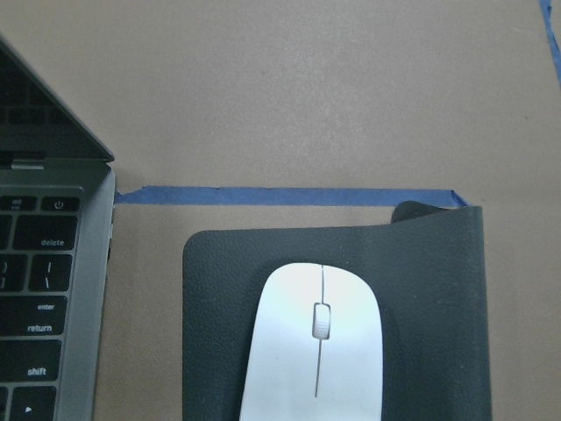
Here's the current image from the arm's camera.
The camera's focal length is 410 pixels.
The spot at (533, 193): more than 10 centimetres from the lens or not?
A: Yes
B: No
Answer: A
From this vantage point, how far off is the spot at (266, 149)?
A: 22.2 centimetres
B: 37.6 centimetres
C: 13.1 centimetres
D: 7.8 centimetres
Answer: A
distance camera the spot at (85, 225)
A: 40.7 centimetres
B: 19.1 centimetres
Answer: B
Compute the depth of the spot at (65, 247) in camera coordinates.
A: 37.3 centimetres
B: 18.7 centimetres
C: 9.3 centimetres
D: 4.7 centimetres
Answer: B
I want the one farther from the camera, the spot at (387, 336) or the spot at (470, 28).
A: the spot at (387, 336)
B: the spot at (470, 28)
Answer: B
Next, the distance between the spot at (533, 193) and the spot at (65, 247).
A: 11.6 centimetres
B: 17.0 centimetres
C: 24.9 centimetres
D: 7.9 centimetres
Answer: C
